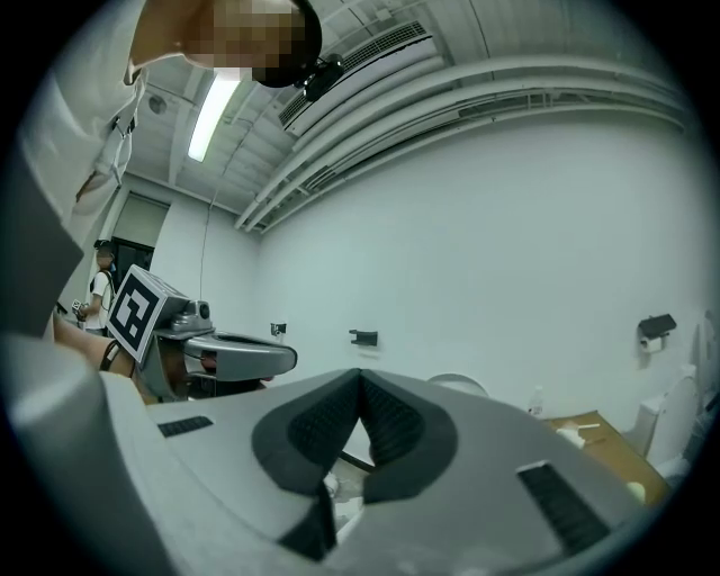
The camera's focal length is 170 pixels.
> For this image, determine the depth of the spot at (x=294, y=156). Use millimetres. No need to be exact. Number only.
1291
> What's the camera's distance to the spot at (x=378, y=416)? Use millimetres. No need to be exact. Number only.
80
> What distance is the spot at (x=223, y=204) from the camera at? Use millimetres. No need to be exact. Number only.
2052
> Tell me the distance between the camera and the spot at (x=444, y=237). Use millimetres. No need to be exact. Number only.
923
